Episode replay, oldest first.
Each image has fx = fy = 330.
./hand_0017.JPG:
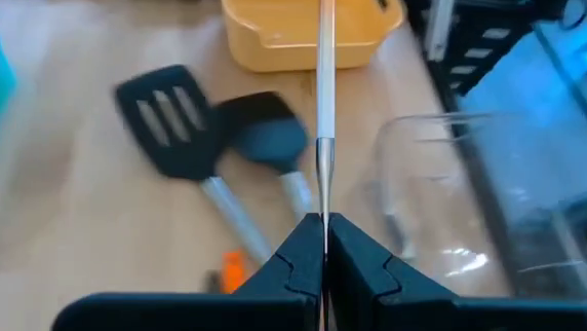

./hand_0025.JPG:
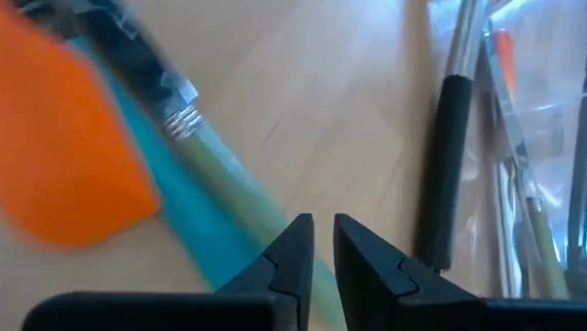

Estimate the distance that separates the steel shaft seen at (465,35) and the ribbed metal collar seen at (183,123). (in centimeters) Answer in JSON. {"value_cm": 18.1}
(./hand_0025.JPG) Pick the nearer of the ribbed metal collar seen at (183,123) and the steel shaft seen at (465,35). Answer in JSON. {"value": "ribbed metal collar"}
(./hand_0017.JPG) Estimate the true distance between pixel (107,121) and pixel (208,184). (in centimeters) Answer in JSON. {"value_cm": 12.8}
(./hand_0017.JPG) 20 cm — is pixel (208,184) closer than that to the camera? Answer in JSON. {"value": false}
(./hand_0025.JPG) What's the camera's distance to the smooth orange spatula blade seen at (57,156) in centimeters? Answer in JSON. {"value_cm": 9.3}
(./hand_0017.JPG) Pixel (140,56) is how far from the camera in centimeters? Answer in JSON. {"value_cm": 38.3}
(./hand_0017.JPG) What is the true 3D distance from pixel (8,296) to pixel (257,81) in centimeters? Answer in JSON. {"value_cm": 30.6}
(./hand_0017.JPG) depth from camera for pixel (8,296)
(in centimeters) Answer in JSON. {"value_cm": 25.1}
